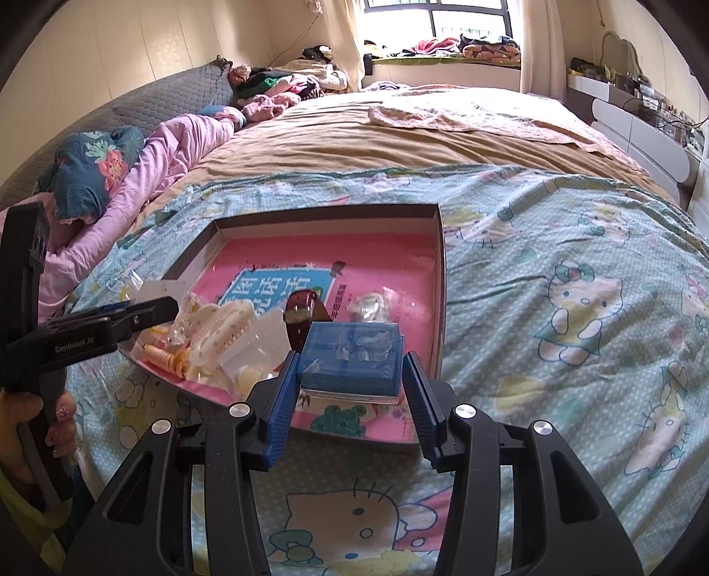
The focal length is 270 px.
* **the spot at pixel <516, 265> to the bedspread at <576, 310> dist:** 3 inches
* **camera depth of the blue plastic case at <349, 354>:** 4 inches
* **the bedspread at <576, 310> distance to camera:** 7 inches
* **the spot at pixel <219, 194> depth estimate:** 21 inches
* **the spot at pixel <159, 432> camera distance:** 2 inches
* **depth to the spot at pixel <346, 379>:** 4 inches
